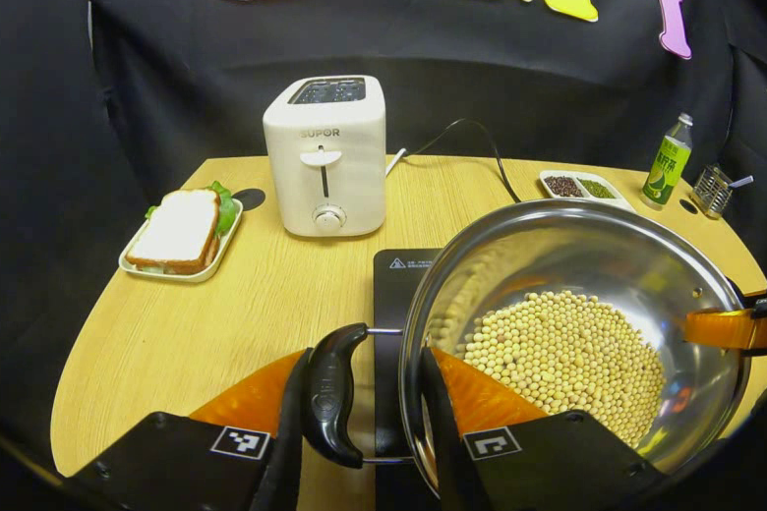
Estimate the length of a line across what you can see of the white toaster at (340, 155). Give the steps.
Actual size ≈ 10.9 cm
Edges: (270, 158), (385, 154)
Size in the image = sqrt((385 - 270)^2 + (158 - 154)^2) = 115 px
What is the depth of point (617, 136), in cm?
55.9
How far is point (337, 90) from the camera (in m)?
0.327
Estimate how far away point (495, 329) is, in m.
0.190
